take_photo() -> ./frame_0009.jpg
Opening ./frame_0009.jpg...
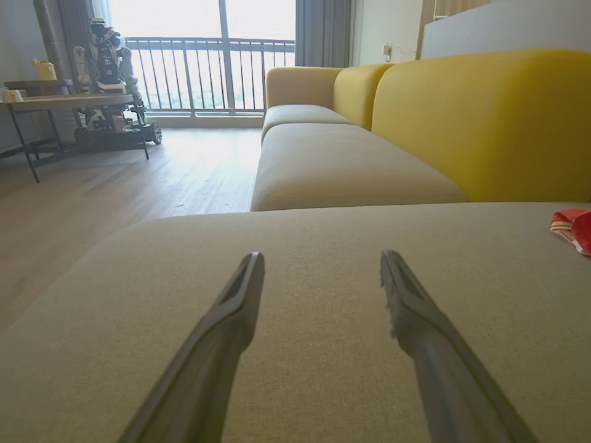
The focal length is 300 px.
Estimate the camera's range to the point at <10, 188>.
Roughly 1.82 m from the viewpoint.
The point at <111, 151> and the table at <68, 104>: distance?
Somewhere around 0.66 m.
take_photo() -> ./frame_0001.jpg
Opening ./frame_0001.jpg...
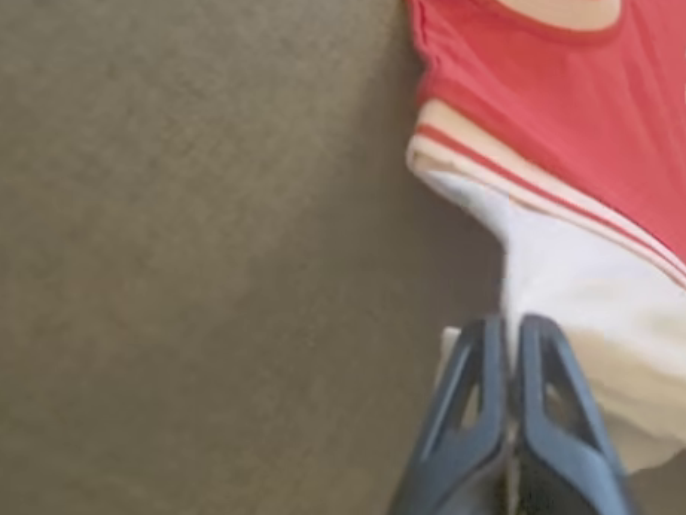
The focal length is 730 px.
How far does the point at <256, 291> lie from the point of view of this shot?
Around 0.18 m.
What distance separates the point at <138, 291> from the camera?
0.17 m.
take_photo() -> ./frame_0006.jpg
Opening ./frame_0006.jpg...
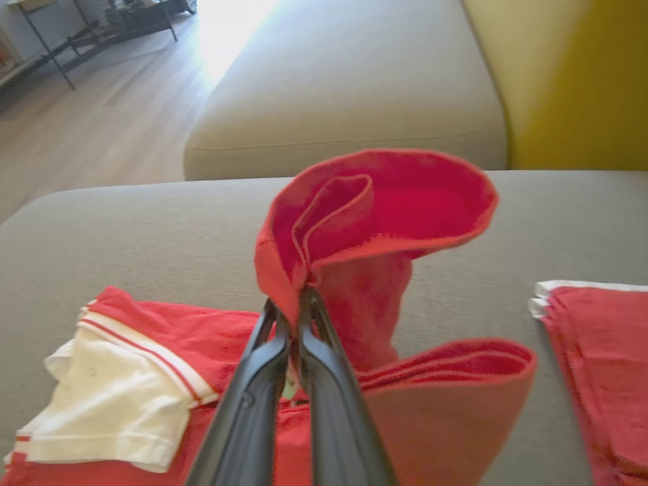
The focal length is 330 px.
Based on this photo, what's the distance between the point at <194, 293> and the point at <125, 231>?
Looks like 0.16 m.
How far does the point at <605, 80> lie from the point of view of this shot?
0.44 m.
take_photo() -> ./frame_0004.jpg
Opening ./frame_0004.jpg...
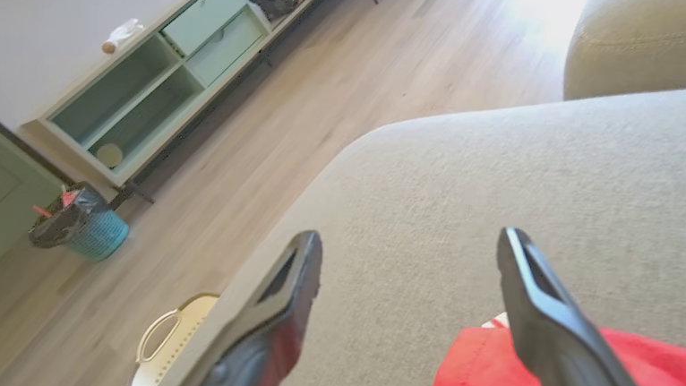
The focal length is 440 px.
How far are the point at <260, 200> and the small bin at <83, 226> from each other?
I'd say 0.81 m.
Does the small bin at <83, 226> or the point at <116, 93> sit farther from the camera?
The point at <116, 93>, I'd say.
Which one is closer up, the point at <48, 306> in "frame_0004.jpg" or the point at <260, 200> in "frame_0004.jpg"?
Should be the point at <260, 200> in "frame_0004.jpg".
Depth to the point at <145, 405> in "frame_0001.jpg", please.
0.17 m or so.
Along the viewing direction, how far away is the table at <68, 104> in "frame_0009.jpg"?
I'd estimate 2.01 m.
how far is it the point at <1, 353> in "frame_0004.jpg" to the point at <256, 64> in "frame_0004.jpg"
Close to 1.78 m.
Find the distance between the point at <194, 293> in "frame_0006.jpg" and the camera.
It's roughly 0.31 m from the lens.
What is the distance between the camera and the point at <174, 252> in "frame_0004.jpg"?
Roughly 1.57 m from the viewpoint.
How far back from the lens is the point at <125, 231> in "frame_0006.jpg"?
Roughly 0.39 m from the viewpoint.
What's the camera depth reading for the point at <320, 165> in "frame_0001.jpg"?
Close to 0.19 m.
